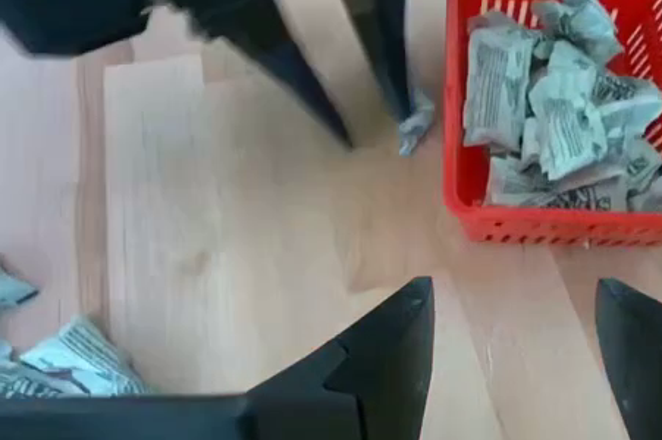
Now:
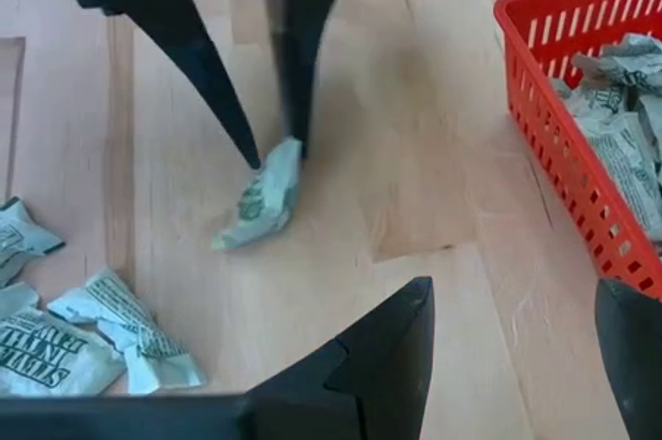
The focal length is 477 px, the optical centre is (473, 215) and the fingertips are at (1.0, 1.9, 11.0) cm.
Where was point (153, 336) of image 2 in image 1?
[128, 383]
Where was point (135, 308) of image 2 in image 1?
[110, 356]
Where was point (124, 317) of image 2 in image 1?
[98, 365]
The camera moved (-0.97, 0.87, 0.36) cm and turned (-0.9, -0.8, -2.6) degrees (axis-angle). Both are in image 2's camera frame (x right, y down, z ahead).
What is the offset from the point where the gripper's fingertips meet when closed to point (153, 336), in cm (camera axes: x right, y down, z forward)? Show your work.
Same point in image 1: (128, 383)
Lens distortion: small
With the camera's turn undone = (128, 383) rotated by (0.9, 0.8, 2.6) degrees = (133, 358)
Parallax in y = 358 - 336 = 22 px
Pixels from centre = 358 - 215 = 143 px
Depth = (focal length * move down - pixels from centre * move ahead) / parallax = (477 * 0.87 - 143 * 0.36) / 22 = (414.99 - 51.48) / 22 = 363.51 / 22 = 16.5 cm
Right of the camera = (x - centre x) * depth / focal length = (153 - 473) * 16.5 / 477 = -11.1 cm
Down from the camera = (y - centre y) * depth / focal length = (336 - 215) * 16.5 / 477 = 4.2 cm
Offset = (right, down, depth) - fingertips = (-11.1, 4.2, 16.5) - (1.0, 1.9, 11.0) = (-12.1, 2.3, 5.5) cm
Between the fingers? no
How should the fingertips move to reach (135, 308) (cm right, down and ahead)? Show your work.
Same point in image 1: (110, 356)
Lens distortion: small
With the camera's turn undone = (110, 356) rotated by (0.9, 0.8, 2.6) degrees = (116, 330)
Parallax in y = 330 - 308 = 22 px
Pixels from centre = 330 - 215 = 115 px
Depth = (focal length * move down - pixels from centre * move ahead) / parallax = (477 * 0.87 - 115 * 0.36) / 22 = (414.99 - 41.4) / 22 = 373.59 / 22 = 17.0 cm
Right of the camera ~ -12.2 cm
Down from the camera ~ 3.4 cm
Offset = (right, down, depth) - fingertips = (-12.2, 3.4, 17.0) - (1.0, 1.9, 11.0) = (-13.2, 1.5, 6.0) cm
Between the fingers? no
